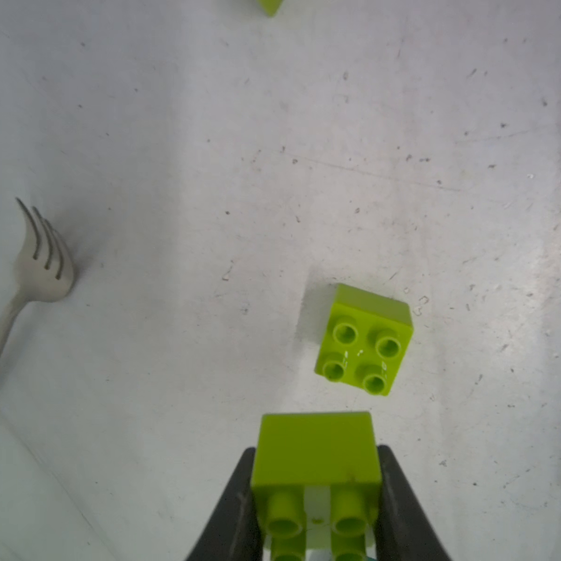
Question: is the small lime green brick seen at (368, 335) thinner than 2 inches across
Answer: Yes

Question: Is the small lime green brick seen at (368, 335) nearer the camera than the fork, or is it the reverse?
Answer: The small lime green brick

